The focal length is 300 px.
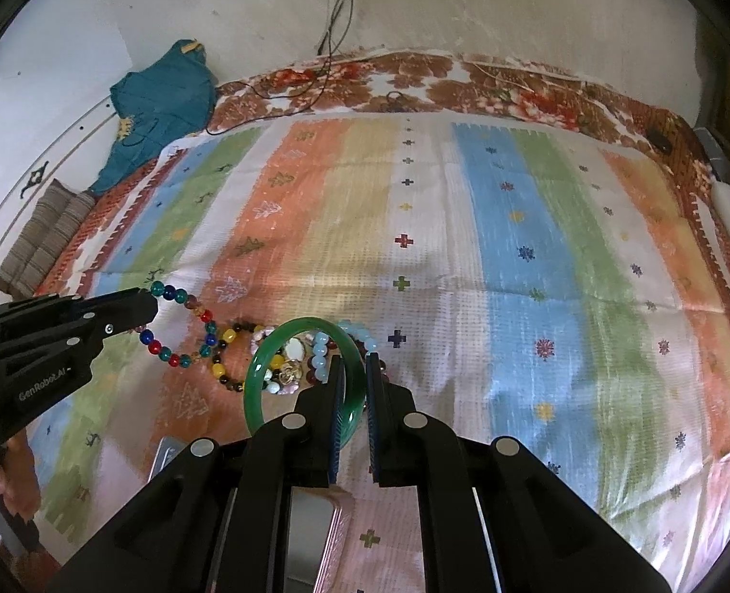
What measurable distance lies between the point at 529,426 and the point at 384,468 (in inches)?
7.92

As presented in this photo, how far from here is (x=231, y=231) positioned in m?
0.369

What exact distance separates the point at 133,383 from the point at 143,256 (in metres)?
0.222

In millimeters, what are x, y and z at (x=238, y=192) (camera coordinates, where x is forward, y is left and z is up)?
(417, 200, 165)

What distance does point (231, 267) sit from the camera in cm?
33.4

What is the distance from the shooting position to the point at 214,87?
2.311ft

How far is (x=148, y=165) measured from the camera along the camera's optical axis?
1.920ft

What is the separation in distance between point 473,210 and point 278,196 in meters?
0.270

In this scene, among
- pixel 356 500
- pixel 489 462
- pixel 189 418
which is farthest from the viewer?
pixel 189 418

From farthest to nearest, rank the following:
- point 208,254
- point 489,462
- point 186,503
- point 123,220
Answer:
point 123,220 → point 208,254 → point 489,462 → point 186,503

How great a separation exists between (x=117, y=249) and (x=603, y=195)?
0.865m

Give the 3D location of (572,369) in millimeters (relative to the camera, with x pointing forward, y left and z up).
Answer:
(223, -196, -69)

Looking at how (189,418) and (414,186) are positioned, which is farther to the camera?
(414,186)

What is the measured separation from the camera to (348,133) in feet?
1.580

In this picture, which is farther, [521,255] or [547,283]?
[521,255]

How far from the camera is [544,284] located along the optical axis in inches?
10.79

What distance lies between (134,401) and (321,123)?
573 millimetres

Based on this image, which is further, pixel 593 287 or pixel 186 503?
pixel 593 287

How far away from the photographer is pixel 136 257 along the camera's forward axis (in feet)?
1.226

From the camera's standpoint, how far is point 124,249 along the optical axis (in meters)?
0.398

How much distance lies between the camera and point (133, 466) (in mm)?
197

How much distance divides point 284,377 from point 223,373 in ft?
0.215

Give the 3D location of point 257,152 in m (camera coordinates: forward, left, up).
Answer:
(0.480, 0.200, 0.269)
